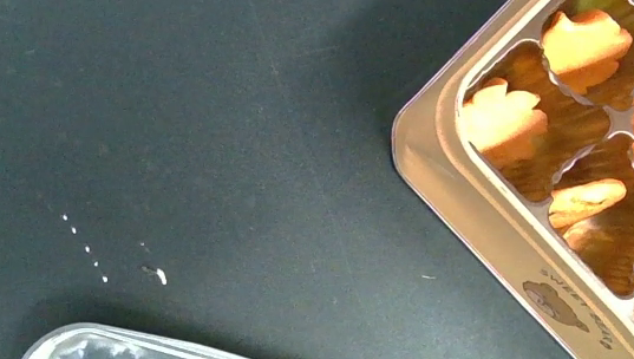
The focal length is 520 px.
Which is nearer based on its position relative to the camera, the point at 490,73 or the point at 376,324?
the point at 490,73

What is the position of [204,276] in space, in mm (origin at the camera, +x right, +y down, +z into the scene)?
(-42, 37, 190)

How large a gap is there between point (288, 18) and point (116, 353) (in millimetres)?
141

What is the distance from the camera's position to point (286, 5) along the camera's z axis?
0.205 m

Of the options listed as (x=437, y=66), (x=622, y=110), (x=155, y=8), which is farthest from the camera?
(x=437, y=66)

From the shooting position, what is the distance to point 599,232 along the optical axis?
18.6 centimetres

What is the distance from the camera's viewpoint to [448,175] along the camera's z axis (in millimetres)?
172

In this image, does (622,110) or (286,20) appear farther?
(286,20)

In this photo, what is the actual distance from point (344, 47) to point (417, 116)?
4.9 centimetres

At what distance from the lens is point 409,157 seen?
0.629 feet

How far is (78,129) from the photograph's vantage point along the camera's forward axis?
186 millimetres

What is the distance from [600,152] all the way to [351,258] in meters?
0.095

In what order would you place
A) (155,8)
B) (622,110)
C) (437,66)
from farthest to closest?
(437,66) → (155,8) → (622,110)

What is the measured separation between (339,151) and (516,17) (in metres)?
0.078

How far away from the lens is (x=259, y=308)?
0.634ft

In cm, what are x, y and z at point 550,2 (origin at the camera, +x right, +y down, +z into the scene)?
(7.4, -5.6, 16.6)

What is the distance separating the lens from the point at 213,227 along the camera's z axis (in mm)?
192

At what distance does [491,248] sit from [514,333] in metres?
0.046

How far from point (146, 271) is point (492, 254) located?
13.1cm

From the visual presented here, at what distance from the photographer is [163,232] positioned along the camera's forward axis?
0.189 m

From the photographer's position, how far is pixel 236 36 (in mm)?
200

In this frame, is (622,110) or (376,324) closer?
(622,110)

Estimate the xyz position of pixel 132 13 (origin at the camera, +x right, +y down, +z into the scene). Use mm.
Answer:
(-69, -62, 193)
